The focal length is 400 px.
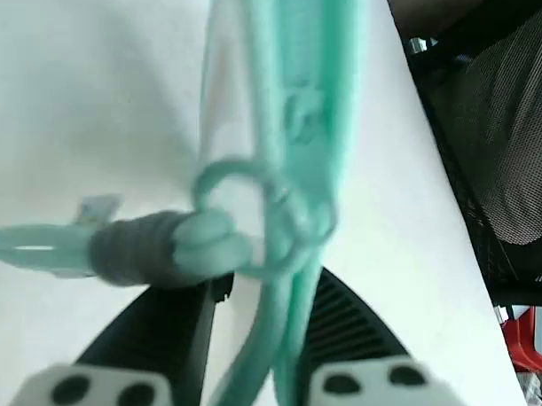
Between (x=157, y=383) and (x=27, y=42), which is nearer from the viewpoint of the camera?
(x=157, y=383)

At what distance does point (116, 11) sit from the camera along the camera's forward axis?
305 mm

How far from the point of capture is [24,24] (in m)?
0.255

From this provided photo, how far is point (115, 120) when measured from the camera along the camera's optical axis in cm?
27.9

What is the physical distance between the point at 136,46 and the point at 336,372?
0.297m

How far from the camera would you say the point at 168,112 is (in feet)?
1.004

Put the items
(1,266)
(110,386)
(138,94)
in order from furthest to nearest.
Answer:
(138,94) > (1,266) > (110,386)

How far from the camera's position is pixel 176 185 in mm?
291

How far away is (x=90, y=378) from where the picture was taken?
0.078 metres

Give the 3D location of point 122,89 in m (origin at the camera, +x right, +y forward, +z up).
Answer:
(-0.107, 0.289, 0.082)

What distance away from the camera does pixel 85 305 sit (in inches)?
9.19

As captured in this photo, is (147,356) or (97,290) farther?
(97,290)

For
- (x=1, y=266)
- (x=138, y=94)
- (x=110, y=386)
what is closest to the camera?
(x=110, y=386)

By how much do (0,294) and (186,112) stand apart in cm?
17.7

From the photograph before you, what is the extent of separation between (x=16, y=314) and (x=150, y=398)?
0.589ft

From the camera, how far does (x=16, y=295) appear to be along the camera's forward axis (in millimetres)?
214

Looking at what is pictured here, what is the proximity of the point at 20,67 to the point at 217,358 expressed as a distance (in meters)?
0.225

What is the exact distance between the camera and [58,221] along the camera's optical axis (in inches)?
9.34

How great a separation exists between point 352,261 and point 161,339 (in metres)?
0.298

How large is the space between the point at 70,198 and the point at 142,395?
0.201m

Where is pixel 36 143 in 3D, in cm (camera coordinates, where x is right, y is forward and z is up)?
(-14.3, 24.3, 3.7)

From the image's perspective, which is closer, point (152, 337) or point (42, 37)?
point (152, 337)

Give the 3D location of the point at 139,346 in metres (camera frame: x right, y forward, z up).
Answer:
(-0.029, 0.090, -0.032)
